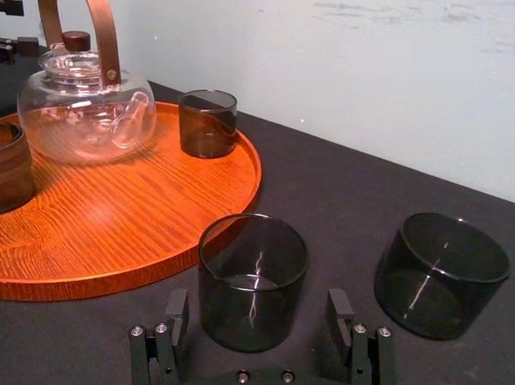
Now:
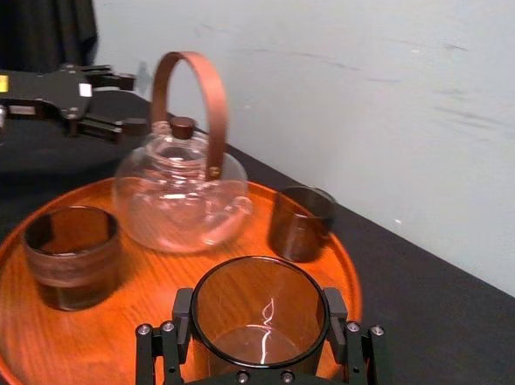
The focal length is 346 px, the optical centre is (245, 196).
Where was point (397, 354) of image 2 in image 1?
[293, 209]
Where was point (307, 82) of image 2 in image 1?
[205, 1]
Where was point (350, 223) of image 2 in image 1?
[260, 128]
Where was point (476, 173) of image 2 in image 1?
[356, 60]
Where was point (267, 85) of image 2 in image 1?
[170, 12]
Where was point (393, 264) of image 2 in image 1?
[296, 152]
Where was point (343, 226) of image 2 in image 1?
[253, 130]
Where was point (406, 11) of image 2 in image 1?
out of view
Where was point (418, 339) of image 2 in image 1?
[312, 198]
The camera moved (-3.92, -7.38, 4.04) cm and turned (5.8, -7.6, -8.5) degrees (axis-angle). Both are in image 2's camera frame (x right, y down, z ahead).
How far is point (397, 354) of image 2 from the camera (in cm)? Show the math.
Same point in image 1: (293, 209)
Lens distortion: small
Without the rotation = (293, 209) rotated by (-5.8, 7.6, 8.5) degrees = (336, 256)
Parallax in y = 256 - 354 = -98 px
Pixels from centre = 256 - 196 = 60 px
Depth = (focal length * move down - pixels from centre * move ahead) / parallax = (346 * (-7.38) - 60 * 4.04) / (-98) = (-2553.48 - 242.4) / (-98) = -2795.88 / (-98) = 28.5 cm
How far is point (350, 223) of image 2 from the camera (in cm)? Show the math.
Same point in image 1: (260, 128)
Lens distortion: small
Without the rotation = (260, 128) rotated by (-5.8, 7.6, 8.5) degrees = (313, 169)
Parallax in y = 169 - 223 = -54 px
Pixels from centre = 169 - 196 = -27 px
Depth = (focal length * move down - pixels from centre * move ahead) / parallax = (346 * (-7.38) - (-27) * 4.04) / (-54) = (-2553.48 - (-109.08)) / (-54) = -2444.4 / (-54) = 45.3 cm
